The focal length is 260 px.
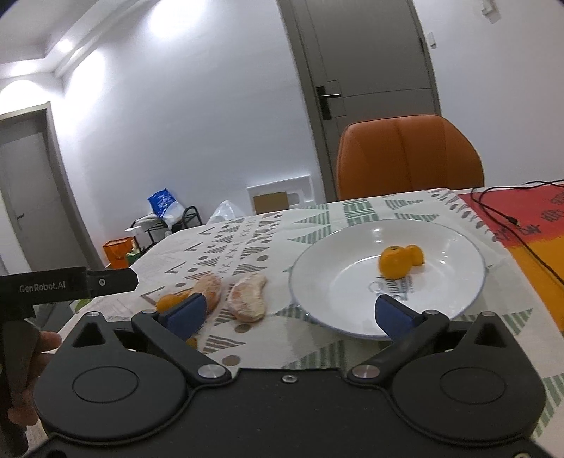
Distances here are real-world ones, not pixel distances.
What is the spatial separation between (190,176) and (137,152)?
568mm

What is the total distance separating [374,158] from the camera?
721mm

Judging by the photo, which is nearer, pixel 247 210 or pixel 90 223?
pixel 247 210

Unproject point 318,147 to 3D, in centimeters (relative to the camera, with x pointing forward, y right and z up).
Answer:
(164.8, 18.7, 55.8)

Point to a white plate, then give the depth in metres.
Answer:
(454, 292), 0.214 metres

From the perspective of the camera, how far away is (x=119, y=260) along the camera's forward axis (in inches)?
86.32

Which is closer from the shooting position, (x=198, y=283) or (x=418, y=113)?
(x=198, y=283)

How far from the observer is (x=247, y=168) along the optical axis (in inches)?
70.43

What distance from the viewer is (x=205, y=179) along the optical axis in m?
1.88

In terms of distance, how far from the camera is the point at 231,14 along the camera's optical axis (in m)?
1.32

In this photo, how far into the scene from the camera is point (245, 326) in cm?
27.2

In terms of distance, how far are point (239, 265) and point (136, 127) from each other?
80.03 inches

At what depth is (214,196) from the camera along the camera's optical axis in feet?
6.29

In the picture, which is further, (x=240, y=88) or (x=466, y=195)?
(x=240, y=88)

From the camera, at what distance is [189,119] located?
169.9 centimetres

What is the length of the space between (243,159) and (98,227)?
1853 mm

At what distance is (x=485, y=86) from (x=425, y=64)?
0.66 metres

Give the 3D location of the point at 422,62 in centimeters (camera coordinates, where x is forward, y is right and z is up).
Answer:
(127.1, 85.7, 109.9)

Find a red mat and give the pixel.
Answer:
(532, 225)
